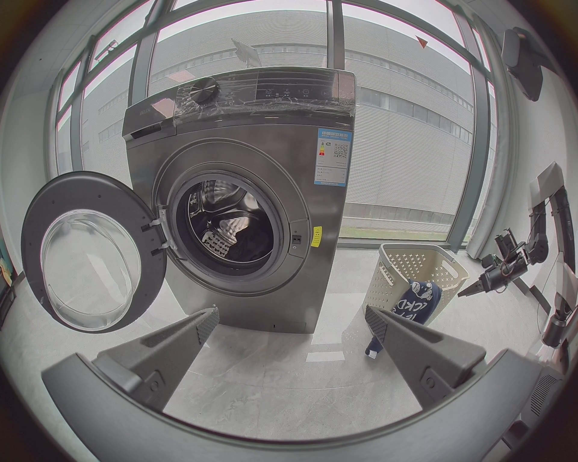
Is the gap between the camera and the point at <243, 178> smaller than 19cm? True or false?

false

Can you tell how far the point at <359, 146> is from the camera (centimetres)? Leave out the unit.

94

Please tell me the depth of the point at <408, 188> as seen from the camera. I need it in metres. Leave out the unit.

1.04

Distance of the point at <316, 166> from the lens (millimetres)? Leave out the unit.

290

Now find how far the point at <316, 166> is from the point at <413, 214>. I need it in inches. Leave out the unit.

53

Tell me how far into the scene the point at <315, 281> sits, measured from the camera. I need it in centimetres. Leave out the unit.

43

